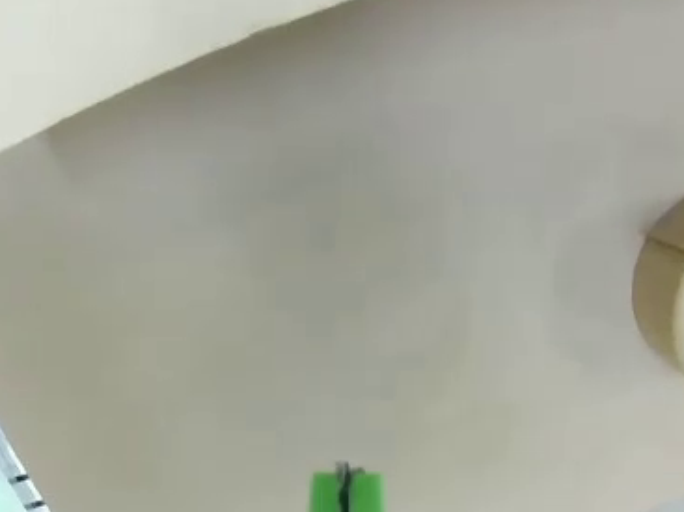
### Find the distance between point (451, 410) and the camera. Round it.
approximately 0.37 m

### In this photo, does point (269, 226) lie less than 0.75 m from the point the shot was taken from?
yes

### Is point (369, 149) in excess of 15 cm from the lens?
yes

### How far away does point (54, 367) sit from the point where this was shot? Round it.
approximately 0.36 m

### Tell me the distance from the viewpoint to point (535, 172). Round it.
approximately 0.33 m

